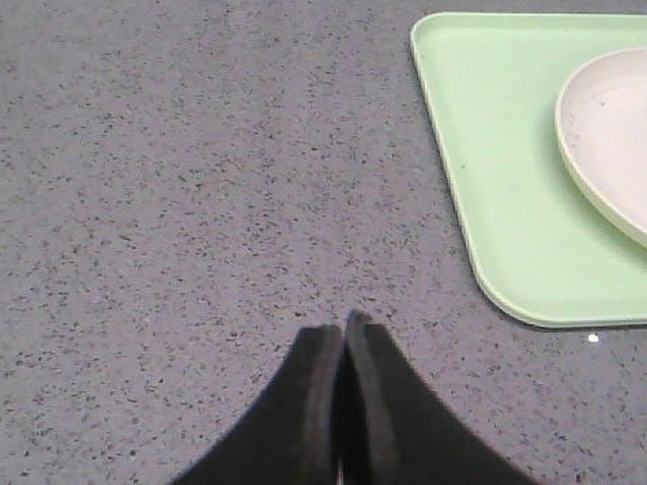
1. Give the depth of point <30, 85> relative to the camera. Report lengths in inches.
16.4 inches
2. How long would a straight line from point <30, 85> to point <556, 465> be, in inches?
14.3 inches
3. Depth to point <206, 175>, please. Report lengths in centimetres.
37.9 centimetres
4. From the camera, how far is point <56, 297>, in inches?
12.7 inches
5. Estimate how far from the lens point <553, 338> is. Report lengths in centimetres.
32.7 centimetres
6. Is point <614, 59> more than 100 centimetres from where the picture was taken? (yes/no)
no
